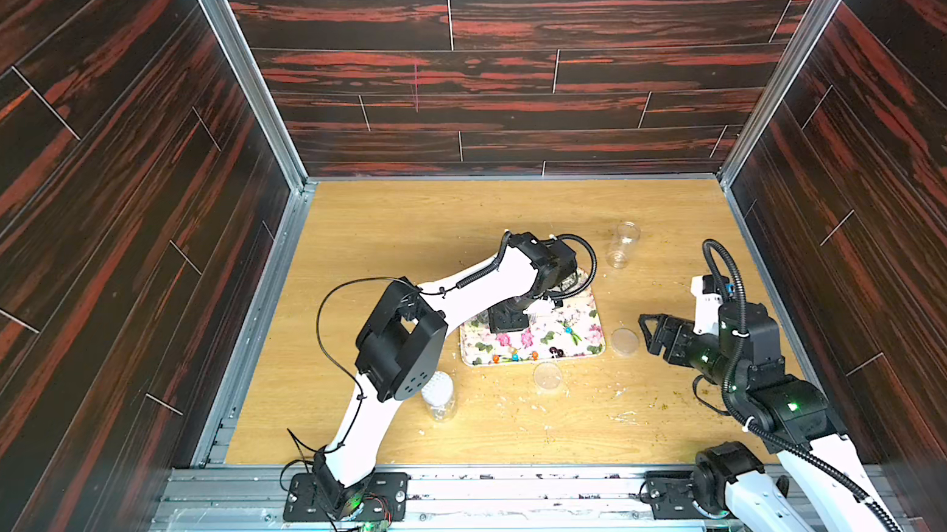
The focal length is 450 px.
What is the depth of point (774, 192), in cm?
105.1
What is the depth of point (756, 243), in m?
1.139
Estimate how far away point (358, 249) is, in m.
1.082
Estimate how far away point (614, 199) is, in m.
1.174
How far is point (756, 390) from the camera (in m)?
0.553
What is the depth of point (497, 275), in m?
0.600
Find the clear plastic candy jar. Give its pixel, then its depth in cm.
(625, 234), 99.8 cm
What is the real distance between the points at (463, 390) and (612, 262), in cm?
44.9
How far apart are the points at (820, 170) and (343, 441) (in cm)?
99.2
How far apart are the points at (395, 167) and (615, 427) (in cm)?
82.7
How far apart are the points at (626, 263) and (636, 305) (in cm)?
11.7
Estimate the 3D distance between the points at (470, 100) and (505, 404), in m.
0.662
